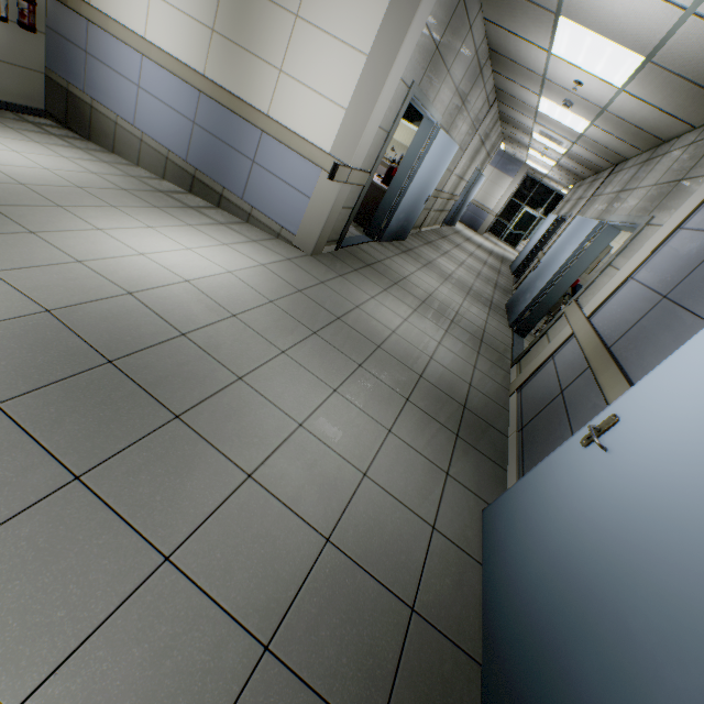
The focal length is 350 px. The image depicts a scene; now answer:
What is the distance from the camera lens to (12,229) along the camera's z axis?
2574 mm

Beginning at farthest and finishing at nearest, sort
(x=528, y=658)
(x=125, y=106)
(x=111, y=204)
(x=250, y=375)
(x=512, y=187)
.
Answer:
1. (x=512, y=187)
2. (x=125, y=106)
3. (x=111, y=204)
4. (x=250, y=375)
5. (x=528, y=658)

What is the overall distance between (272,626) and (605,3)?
16.7ft

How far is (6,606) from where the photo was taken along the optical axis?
3.56 ft

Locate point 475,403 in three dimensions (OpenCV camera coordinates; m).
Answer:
(1.24, 0.51, 3.53)

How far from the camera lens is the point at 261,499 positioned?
1.72 m

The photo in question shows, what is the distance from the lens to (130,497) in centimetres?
147

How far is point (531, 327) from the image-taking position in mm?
5984

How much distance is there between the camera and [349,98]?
3.75m

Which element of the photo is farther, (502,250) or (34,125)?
(502,250)

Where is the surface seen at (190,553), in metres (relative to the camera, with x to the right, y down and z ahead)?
(-0.65, 0.81, 1.42)

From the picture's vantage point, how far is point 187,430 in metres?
1.83

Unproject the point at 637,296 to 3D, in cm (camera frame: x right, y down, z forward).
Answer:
(231, -45, 285)

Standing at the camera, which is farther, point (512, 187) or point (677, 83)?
point (512, 187)

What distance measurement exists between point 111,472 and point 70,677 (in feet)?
2.23

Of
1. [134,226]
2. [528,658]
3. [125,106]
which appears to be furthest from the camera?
[125,106]

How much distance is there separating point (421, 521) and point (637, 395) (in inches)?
51.1

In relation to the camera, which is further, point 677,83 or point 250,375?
point 677,83

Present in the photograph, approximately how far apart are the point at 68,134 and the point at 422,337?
5.99 meters

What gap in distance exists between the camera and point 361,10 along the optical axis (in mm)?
3441

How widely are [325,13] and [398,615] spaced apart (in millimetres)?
5058

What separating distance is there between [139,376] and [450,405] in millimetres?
2495

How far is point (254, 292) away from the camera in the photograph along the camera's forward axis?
10.5 ft
